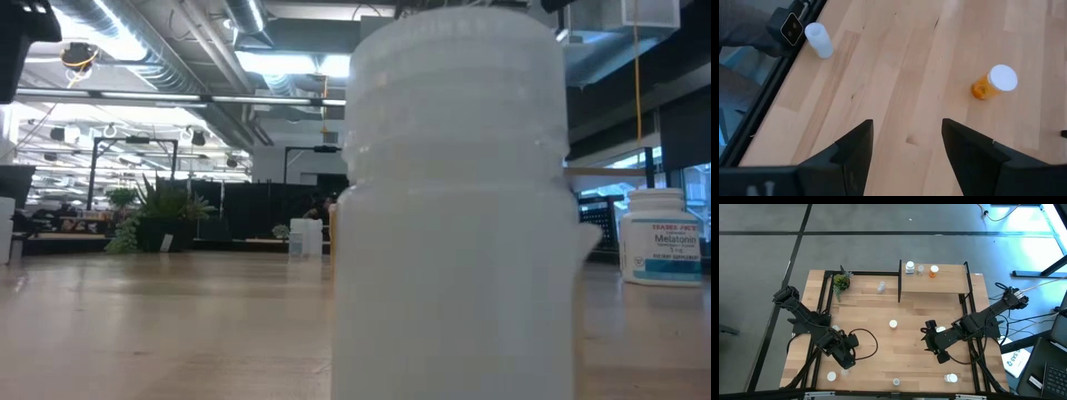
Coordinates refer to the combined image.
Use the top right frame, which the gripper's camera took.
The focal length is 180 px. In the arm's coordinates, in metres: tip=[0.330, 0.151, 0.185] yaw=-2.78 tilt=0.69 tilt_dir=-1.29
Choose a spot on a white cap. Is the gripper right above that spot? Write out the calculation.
White cap: pixel (993, 81)
Going straight down, the gripper lands at: (890, 145)
Gap right in the image: about 0.155 m
Gap up in the image: about 0.092 m
Image right, in the arm's axes = (cos(yaw), sin(yaw)) = (cos(-2.78), sin(-2.78)) = (-0.935, -0.354)
Image up, in the arm's axes = (-sin(yaw), cos(yaw)) = (0.354, -0.935)
Move = gap right * image right + gap up * image up = 0.155 * (-0.935, -0.354) + 0.092 * (0.354, -0.935) = (-0.112, -0.141) m
Goal = tip + move = (0.330, 0.151) + (-0.112, -0.141) = (0.218, 0.010) m
Length of the move = sqrt((-0.112)^2 + (-0.141)^2) = 0.180 m
Lined up (within 0.02 m)? 0.180 >= 0.02, so no
